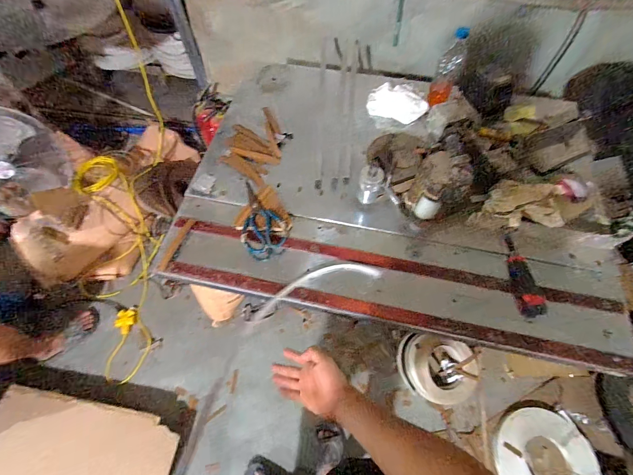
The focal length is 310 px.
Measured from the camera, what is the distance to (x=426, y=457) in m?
0.439

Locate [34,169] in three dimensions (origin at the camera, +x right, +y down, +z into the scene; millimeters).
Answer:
(-1404, -339, 1525)

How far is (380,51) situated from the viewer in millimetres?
1305

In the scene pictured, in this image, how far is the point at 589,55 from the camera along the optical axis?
3.375ft

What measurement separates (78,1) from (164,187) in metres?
1.157

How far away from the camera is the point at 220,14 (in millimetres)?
1387

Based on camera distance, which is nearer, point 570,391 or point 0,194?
point 570,391

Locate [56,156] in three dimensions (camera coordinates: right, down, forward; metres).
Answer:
(-1.332, -0.415, 1.570)

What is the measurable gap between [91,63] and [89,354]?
1.699 metres

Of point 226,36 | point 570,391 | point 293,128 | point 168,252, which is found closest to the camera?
point 168,252

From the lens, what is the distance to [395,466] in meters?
0.450

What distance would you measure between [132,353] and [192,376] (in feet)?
1.018

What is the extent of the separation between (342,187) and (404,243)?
0.227 metres

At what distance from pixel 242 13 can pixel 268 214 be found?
1141 mm

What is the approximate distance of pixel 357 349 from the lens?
4.761 feet

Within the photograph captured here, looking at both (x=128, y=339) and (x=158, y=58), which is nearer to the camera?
(x=128, y=339)

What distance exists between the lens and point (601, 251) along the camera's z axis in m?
0.734

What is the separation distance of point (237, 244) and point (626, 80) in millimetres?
1182

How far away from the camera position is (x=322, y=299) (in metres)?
0.712

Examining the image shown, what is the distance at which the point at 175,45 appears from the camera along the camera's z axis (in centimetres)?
208.1

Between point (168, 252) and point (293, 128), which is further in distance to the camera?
point (293, 128)

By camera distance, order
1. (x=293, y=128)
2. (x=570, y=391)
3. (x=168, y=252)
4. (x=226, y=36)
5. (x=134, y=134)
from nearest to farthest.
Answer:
1. (x=168, y=252)
2. (x=293, y=128)
3. (x=570, y=391)
4. (x=226, y=36)
5. (x=134, y=134)

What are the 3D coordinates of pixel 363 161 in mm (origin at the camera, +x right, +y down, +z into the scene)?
(130, -210, 849)
